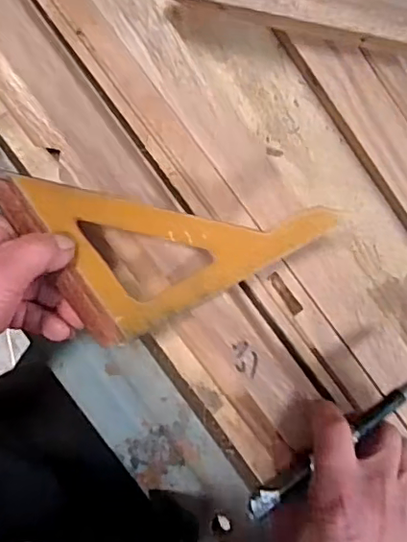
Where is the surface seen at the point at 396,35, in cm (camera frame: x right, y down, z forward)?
(12.2, -14.8, 32.4)

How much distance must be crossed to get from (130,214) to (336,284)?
16.4 cm

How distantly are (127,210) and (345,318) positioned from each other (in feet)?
0.597

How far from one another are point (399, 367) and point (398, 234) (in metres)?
0.103

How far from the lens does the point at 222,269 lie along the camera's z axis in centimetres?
34.1

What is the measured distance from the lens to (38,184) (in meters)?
0.351

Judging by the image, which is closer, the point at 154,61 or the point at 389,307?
the point at 154,61

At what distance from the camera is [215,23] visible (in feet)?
1.311

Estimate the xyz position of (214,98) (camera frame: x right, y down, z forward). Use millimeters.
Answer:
(8, -125, 380)

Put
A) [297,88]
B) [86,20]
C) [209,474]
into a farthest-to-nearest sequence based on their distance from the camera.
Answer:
1. [209,474]
2. [297,88]
3. [86,20]

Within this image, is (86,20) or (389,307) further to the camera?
(389,307)

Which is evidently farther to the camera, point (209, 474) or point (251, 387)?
point (209, 474)

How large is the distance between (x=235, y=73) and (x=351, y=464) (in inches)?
11.23

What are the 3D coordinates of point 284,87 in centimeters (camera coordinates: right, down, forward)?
(6.3, -14.2, 40.6)

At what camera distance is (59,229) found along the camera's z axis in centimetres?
35.5

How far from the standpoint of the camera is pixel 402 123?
1.207 feet

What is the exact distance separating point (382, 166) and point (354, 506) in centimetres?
22.0

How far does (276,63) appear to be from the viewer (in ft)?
1.319

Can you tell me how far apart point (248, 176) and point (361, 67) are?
110 mm

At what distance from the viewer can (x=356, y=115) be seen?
0.366 metres

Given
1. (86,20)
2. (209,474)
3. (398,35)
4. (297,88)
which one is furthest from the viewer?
(209,474)

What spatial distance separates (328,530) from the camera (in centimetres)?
32.5

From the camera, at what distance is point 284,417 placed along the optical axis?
0.379 m
